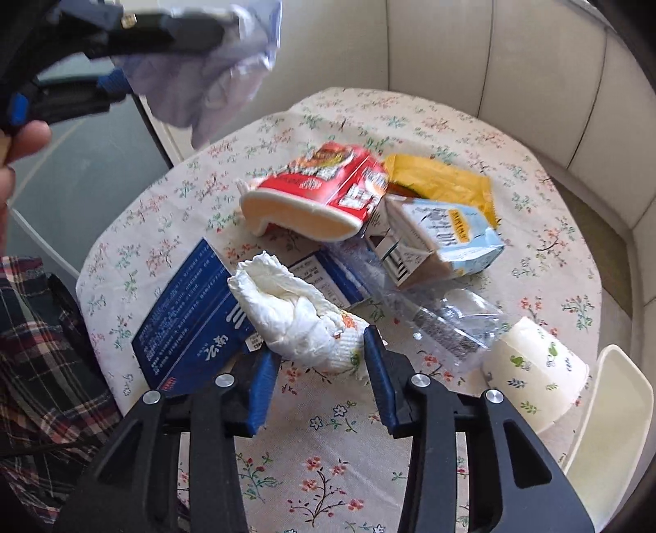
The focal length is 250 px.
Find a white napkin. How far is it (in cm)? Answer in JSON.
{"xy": [297, 322], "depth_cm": 9.5}
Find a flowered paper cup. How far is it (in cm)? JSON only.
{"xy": [529, 365], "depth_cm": 12.0}
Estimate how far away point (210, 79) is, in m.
0.076
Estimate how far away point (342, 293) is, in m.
0.184
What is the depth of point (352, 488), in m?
0.123
